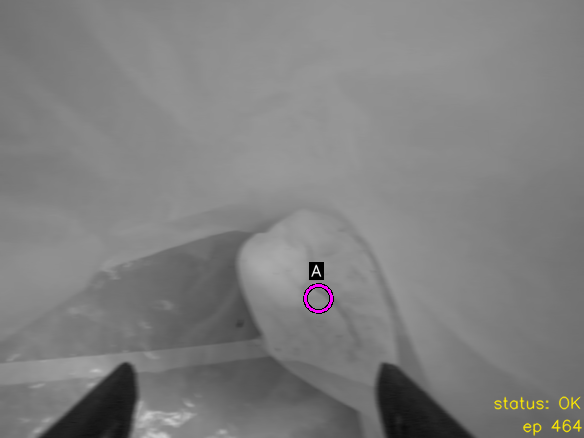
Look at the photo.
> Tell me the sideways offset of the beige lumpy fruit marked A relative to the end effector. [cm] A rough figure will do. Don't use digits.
right three centimetres
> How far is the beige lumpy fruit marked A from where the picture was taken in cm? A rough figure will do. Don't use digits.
fourteen centimetres
